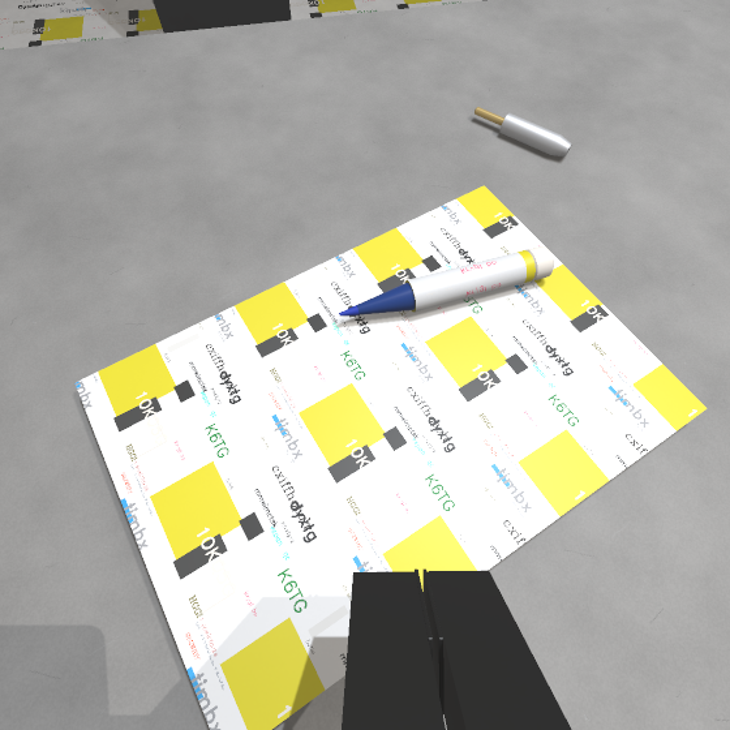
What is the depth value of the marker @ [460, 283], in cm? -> 18.5 centimeters
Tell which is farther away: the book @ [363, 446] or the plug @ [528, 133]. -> The plug
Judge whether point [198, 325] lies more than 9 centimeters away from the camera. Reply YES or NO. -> YES
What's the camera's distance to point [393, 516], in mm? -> 157 millimeters
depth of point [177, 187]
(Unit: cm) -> 23.8 centimeters
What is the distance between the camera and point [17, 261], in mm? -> 216 millimeters
